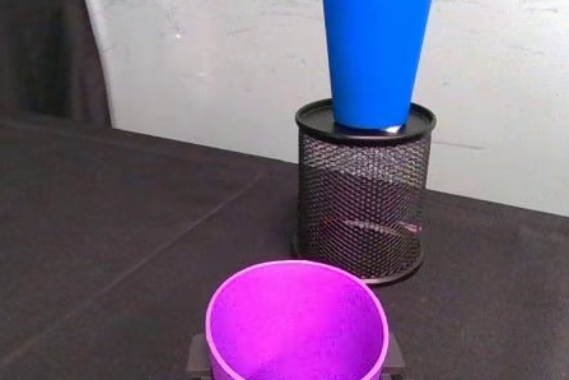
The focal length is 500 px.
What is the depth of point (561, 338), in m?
0.267
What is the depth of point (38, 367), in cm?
25.7
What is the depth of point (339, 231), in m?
0.306
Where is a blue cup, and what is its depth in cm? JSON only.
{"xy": [377, 14], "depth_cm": 25.9}
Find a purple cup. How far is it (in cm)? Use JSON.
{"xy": [298, 336], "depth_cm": 17.0}
